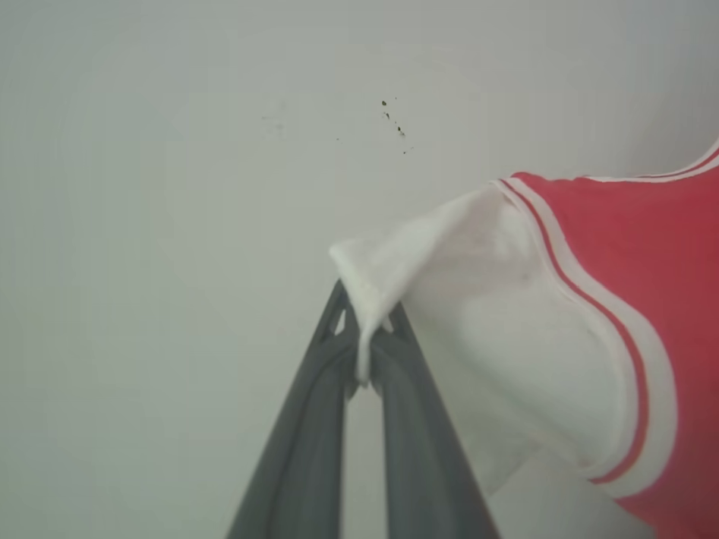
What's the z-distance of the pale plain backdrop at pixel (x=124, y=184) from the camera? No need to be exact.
~38 cm.
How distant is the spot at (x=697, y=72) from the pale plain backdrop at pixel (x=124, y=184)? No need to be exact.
~58 cm.
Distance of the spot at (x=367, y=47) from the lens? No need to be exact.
~36 cm.
